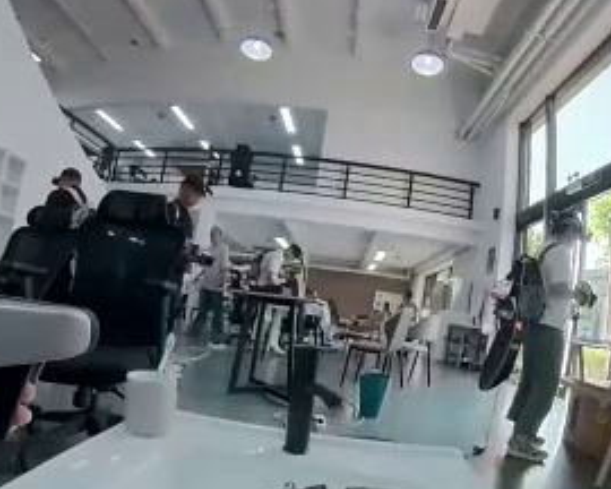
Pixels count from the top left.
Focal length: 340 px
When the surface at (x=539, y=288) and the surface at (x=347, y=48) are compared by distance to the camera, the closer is the surface at (x=539, y=288).
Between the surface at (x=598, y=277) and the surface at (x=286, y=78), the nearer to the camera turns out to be the surface at (x=598, y=277).
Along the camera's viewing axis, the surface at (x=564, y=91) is 4.4m out.
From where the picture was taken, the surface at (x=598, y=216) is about 3.5m away.
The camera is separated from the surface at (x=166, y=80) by 8.0m.
